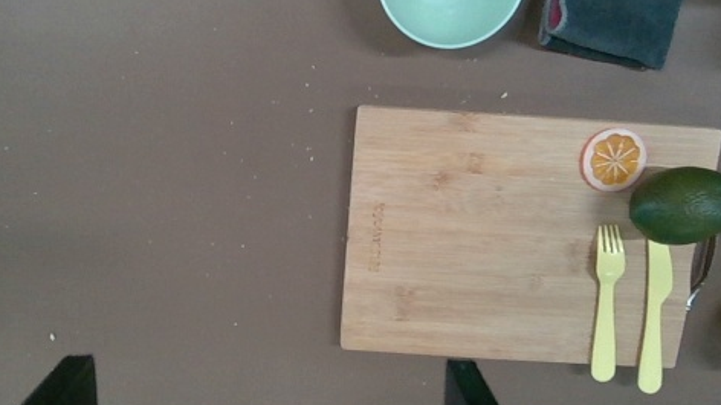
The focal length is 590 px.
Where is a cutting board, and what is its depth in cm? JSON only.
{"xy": [475, 216], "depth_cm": 54.1}
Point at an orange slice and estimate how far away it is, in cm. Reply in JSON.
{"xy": [614, 155], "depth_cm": 52.2}
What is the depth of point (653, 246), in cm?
54.0
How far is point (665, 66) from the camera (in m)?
0.521
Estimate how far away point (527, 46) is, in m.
0.522
